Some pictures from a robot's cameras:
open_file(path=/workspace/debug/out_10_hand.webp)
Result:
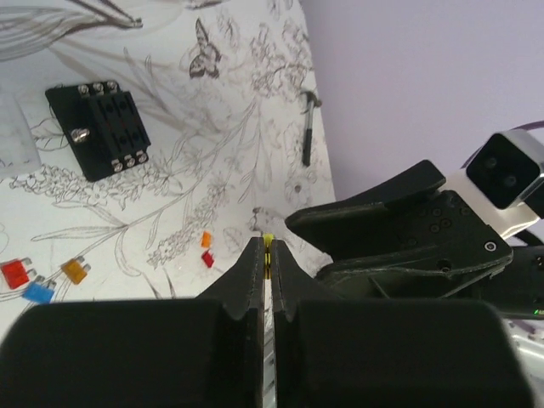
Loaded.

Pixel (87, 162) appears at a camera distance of 297mm.
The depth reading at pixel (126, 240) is 327mm.
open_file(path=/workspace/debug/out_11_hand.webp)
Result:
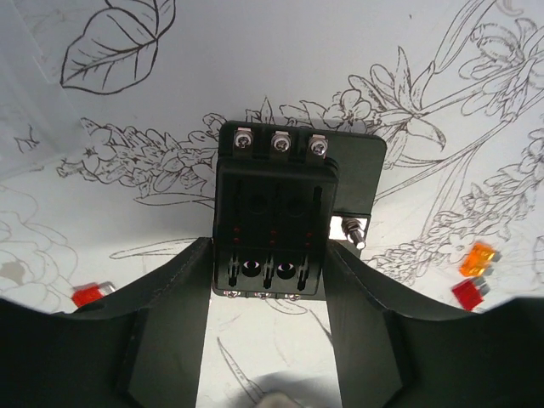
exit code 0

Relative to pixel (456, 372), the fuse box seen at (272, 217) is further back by 86mm.
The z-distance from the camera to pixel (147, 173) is 143mm.
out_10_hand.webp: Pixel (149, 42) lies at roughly 373mm from the camera.
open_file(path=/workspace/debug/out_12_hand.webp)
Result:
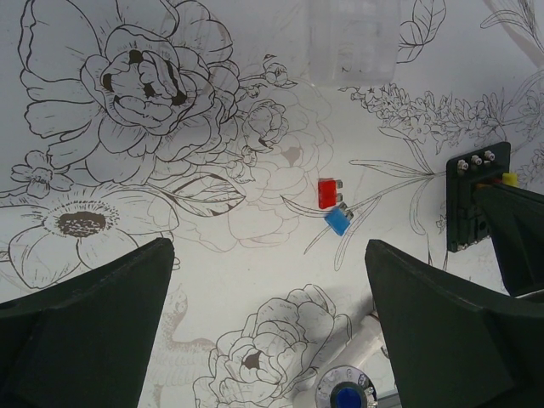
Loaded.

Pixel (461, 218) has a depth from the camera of 279mm.
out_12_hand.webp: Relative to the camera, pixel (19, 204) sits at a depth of 167mm.
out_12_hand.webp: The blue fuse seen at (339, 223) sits 242mm from the camera.
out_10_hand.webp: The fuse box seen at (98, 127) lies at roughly 296mm from the camera.
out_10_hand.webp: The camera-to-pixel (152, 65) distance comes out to 375mm.
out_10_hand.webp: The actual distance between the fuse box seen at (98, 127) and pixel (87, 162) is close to 33mm.
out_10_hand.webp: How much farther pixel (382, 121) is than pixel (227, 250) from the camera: 267mm.
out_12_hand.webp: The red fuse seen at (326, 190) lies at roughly 231mm from the camera.
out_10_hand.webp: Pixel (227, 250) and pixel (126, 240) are 150mm apart.
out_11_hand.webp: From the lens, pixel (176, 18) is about 121mm away.
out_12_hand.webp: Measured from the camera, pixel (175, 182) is 194mm away.
